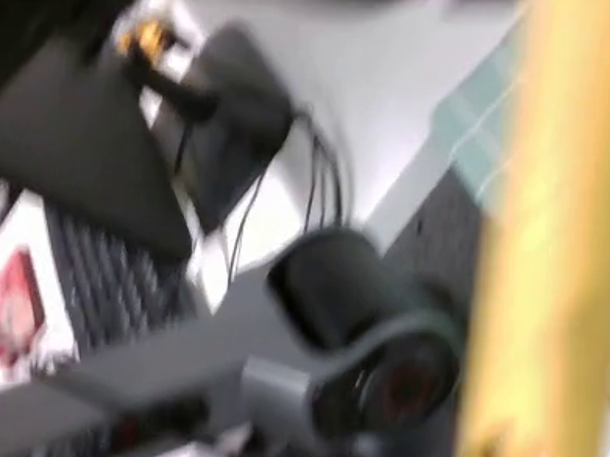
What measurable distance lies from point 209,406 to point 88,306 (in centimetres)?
40.8

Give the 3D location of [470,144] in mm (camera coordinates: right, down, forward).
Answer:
(107, -54, 610)

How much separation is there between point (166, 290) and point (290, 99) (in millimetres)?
189

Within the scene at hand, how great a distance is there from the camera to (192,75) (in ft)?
2.63

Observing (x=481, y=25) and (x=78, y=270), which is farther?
(x=78, y=270)

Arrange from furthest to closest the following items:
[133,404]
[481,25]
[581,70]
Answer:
[481,25], [133,404], [581,70]

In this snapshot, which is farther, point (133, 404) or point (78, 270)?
point (78, 270)

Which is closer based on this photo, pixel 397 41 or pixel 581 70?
pixel 581 70

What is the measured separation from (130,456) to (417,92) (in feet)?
1.17

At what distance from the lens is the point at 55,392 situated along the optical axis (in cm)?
41.4

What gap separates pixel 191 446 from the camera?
1.434ft

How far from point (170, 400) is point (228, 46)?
46.1 cm

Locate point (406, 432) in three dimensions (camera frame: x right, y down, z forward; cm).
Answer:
(5.0, 10.1, 46.0)

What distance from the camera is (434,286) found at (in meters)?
0.47

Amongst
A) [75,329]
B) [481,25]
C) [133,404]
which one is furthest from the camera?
[75,329]

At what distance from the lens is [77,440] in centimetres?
40.1

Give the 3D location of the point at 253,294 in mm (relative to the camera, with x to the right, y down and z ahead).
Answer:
(-25, 31, 451)

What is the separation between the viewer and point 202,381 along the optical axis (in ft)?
1.37

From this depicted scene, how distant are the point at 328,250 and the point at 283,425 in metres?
0.09

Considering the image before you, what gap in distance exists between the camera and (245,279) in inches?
18.14

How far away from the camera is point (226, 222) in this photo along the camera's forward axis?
0.75 metres

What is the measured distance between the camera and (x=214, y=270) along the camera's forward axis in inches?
28.98

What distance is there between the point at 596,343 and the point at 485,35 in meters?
0.53
